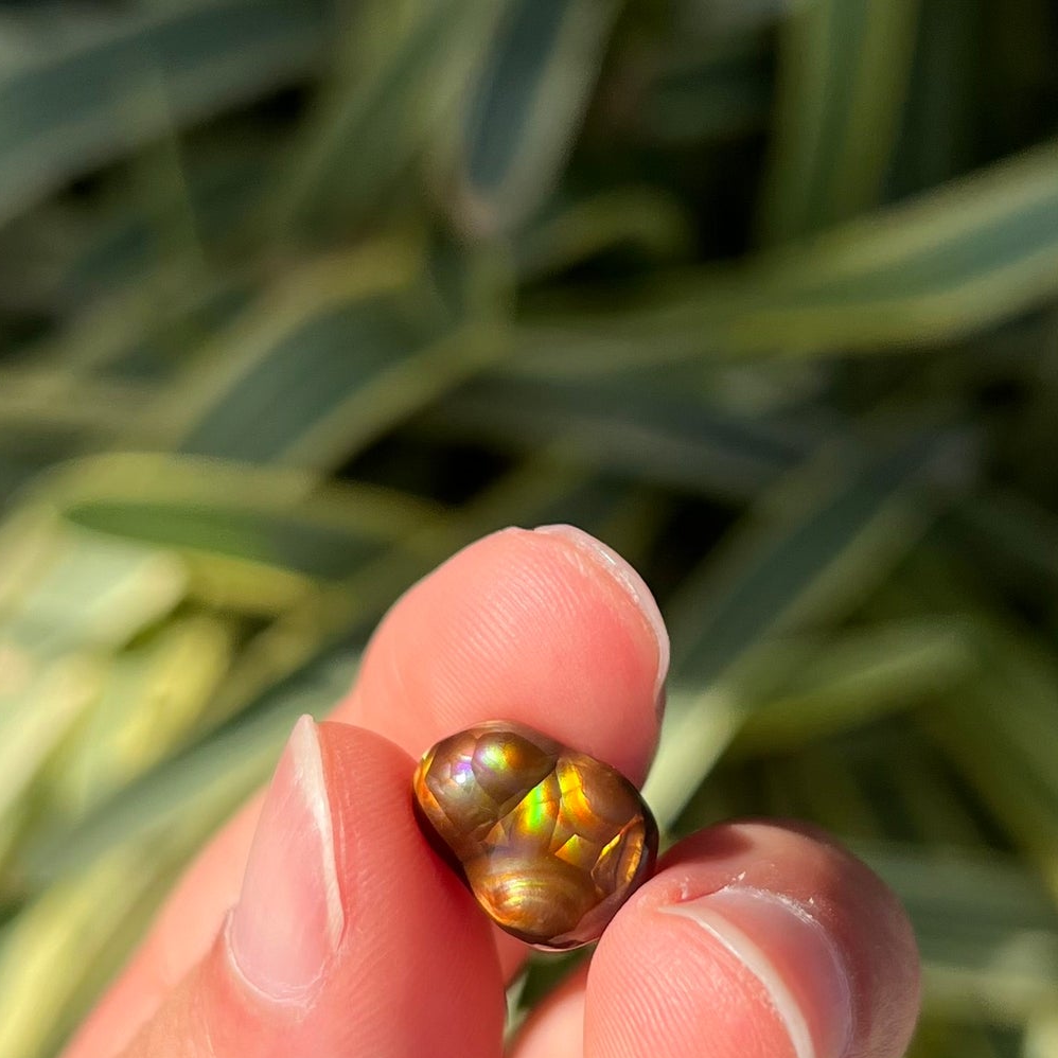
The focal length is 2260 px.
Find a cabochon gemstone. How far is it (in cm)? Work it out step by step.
Location: (535, 830)
Opposite edges: (434, 747), (627, 898)
Size in the image = sqrt((627 - 434)^2 + (898 - 747)^2) = 245 px
Physical size: about 1.1 cm
Depth = focal length * physical size / size in the image = 2260 * 1.1 / 245 = 10.1 cm
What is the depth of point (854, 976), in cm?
11.0
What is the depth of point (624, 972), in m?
0.11
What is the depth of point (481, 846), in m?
0.11
